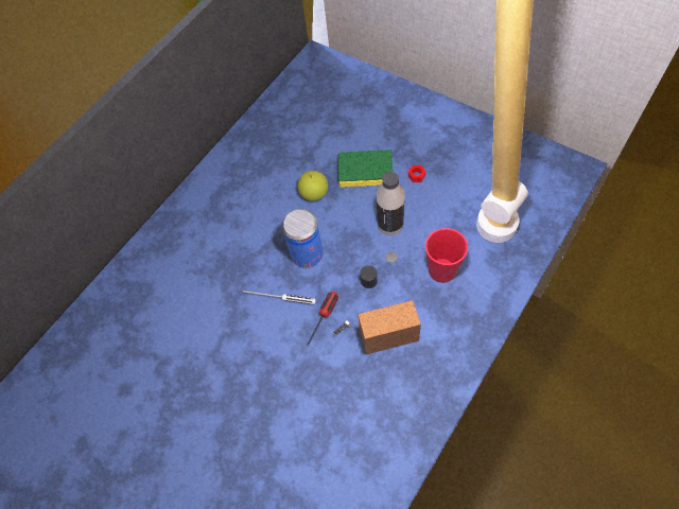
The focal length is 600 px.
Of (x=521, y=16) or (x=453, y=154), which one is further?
(x=453, y=154)

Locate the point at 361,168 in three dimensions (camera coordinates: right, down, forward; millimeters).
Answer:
(46, -182, 1260)

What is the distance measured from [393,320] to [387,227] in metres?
0.224

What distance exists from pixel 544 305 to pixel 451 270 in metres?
1.034

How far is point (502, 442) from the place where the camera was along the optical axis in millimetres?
1805

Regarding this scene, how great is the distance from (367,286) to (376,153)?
1.003ft

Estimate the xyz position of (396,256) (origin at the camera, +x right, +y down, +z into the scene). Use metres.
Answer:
(0.112, 0.003, 1.183)

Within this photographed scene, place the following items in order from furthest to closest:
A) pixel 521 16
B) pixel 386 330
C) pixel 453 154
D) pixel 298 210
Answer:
pixel 453 154, pixel 298 210, pixel 386 330, pixel 521 16

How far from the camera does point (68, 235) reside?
1.119 meters

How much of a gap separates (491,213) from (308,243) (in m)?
0.344

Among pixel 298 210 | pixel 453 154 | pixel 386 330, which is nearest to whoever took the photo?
pixel 386 330

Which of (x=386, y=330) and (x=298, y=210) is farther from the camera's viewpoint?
(x=298, y=210)

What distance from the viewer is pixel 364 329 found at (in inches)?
40.46

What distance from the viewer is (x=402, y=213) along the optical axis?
1.158 meters

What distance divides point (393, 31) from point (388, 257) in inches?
23.12

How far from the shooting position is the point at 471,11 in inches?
49.08

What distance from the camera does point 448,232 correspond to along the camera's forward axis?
109.9 cm

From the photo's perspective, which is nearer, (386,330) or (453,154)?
(386,330)

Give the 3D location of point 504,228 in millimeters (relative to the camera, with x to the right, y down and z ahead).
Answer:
(316, -50, 1156)

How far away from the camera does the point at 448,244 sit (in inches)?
44.41

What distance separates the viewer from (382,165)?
1.258 metres

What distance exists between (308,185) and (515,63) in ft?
1.662

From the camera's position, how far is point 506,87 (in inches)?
34.08
